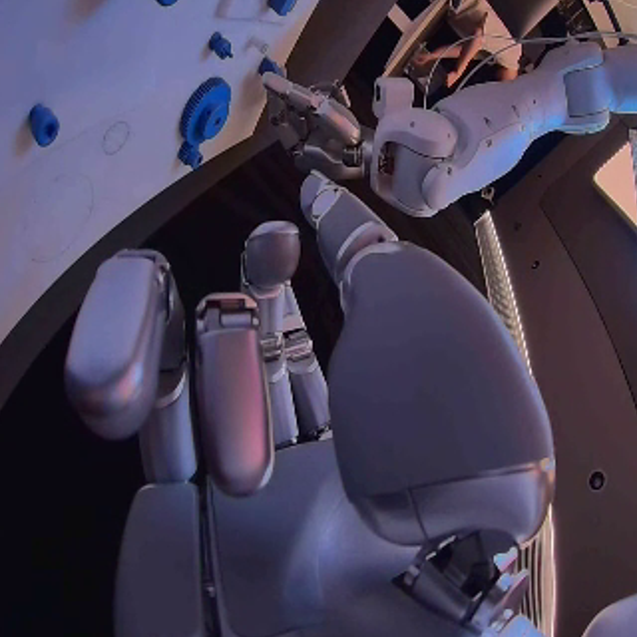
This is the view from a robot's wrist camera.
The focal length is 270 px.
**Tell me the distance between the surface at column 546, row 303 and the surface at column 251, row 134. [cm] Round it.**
194

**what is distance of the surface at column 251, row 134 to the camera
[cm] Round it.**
38

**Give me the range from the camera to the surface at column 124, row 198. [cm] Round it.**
20

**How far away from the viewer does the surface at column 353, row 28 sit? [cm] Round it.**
39

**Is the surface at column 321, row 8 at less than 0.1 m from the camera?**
no

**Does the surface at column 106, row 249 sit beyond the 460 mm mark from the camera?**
no

